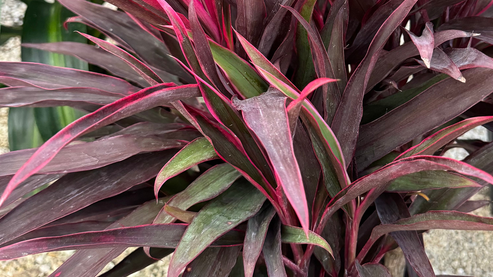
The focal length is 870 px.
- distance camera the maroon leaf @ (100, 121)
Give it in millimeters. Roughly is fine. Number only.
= 782
